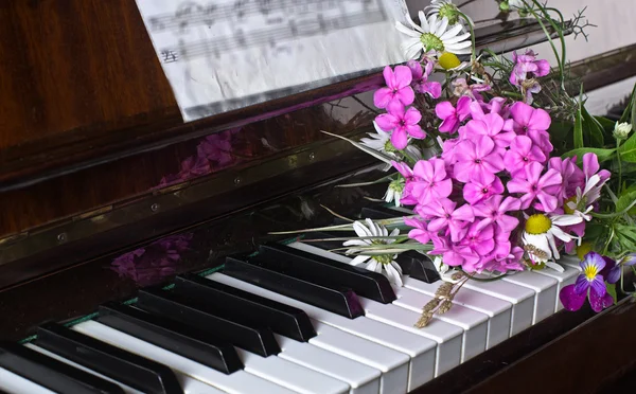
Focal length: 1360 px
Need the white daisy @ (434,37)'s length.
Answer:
Approximately 4.3cm.
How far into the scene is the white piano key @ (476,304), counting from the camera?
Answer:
Approximately 72.2cm.
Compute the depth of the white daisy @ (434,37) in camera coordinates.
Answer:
Approximately 78.3cm.
